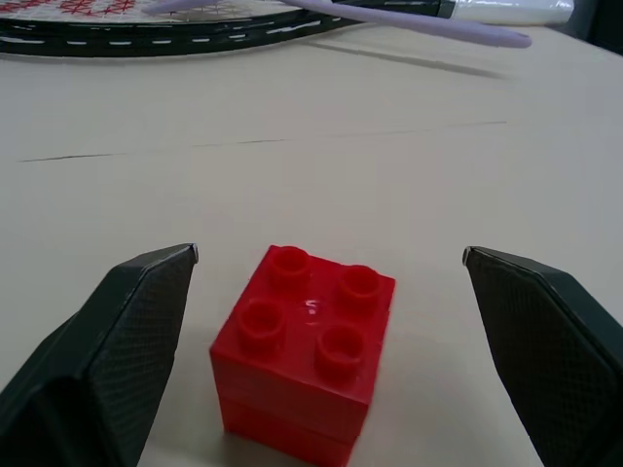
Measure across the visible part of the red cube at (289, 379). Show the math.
Physical span ~ 4.9 cm
Edge pixels: (265, 443), (333, 262)
Apparent span = sqrt((333 - 265)**2 + (443 - 262)**2) = 193 px
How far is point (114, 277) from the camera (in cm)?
7.0
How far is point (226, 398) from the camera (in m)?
0.090
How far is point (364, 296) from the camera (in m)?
0.088
